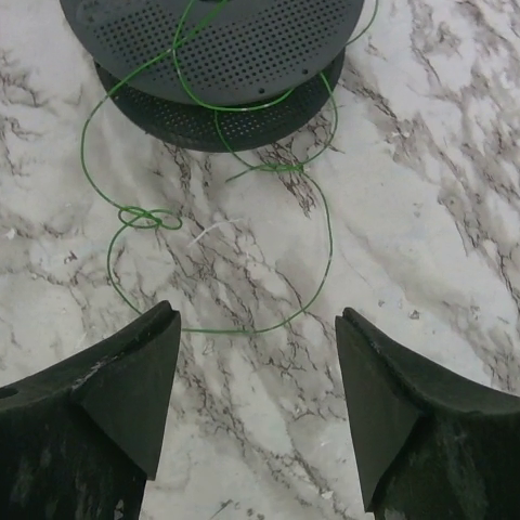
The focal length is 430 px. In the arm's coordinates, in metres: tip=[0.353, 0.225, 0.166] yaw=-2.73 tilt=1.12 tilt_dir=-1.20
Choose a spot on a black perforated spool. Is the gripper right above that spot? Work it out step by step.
Black perforated spool: at (183, 125)
Going straight down, the gripper lands at: (247, 344)
Error right in the image ≈ -0.049 m
Error up in the image ≈ 0.161 m
Image right, in the arm's axes = (cos(yaw), sin(yaw)) = (cos(-2.73), sin(-2.73)) = (-0.916, -0.400)
Image up, in the arm's axes = (-sin(yaw), cos(yaw)) = (0.400, -0.916)
Move = error right × image right + error up × image up = -0.049 × (-0.916, -0.400) + 0.161 × (0.400, -0.916) = (0.109, -0.128) m
Goal = tip + move = (0.353, 0.225) + (0.109, -0.128) = (0.462, 0.097) m
Length of the move = √(0.109² + (-0.128)²) = 0.168 m
Lined up (within 0.02 m)? 0.168 ≥ 0.02, so no
